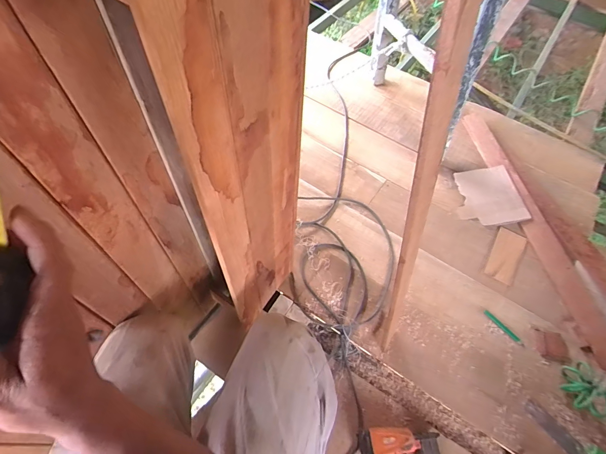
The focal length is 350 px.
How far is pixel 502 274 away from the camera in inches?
36.01

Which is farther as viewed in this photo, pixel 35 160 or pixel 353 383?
pixel 353 383

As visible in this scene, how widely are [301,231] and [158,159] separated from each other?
0.608 meters

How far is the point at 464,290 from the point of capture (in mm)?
944

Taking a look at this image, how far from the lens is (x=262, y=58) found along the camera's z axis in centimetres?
36.0

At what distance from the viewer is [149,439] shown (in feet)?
0.921

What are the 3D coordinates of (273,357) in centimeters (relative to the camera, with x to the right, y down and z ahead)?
(-4.6, 20.3, 54.0)

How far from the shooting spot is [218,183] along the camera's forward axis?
0.409 m

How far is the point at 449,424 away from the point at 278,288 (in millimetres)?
496

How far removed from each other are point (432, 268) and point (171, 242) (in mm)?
681

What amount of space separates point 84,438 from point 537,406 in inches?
33.12

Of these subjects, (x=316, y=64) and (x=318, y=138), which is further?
(x=316, y=64)

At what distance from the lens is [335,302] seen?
91.6 cm

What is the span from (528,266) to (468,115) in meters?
0.595

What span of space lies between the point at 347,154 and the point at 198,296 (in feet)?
2.245

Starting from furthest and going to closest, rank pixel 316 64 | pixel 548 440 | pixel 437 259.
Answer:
pixel 316 64, pixel 437 259, pixel 548 440

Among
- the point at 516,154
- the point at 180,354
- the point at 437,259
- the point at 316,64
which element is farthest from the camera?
the point at 316,64

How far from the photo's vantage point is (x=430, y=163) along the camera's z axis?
380mm

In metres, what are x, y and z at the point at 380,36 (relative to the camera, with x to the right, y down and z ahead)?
(0.264, -0.648, 1.187)

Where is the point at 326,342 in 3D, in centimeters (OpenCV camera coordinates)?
(5.8, 28.9, 87.1)

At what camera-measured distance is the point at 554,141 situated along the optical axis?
1132mm

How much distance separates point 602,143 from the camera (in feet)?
6.913
